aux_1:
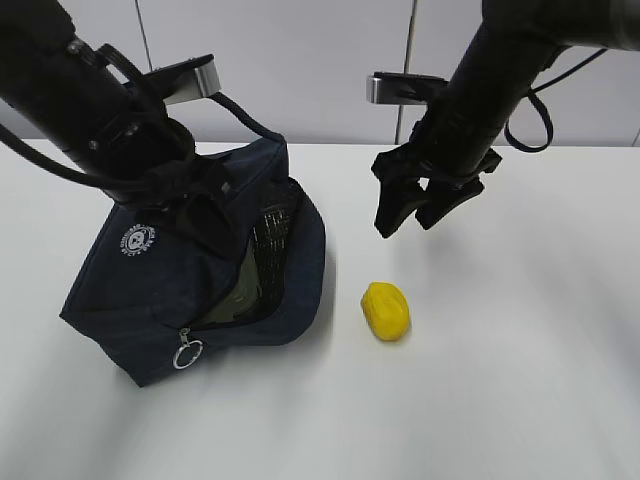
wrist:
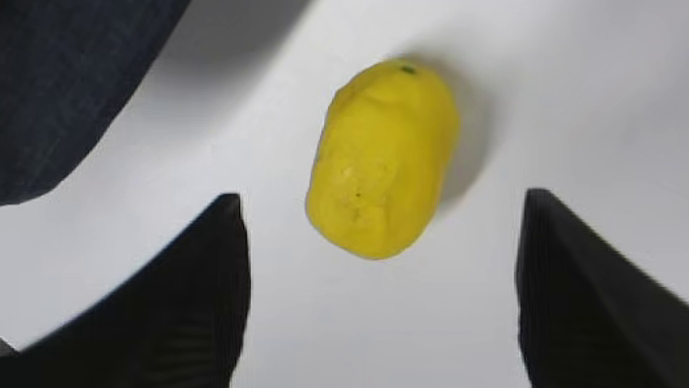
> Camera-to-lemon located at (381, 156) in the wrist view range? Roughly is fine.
Depth: 182 millimeters.
